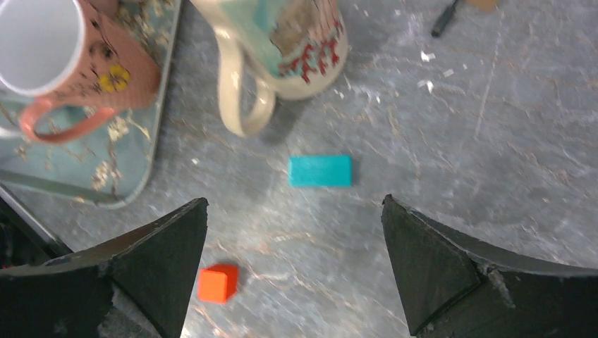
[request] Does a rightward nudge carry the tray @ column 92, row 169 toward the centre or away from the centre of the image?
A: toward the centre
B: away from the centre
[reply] A
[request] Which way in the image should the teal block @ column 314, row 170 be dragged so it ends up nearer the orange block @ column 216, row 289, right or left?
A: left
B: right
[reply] A
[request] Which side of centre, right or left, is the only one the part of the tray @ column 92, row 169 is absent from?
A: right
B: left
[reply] A
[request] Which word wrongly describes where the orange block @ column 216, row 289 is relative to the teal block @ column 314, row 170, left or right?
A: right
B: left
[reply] A
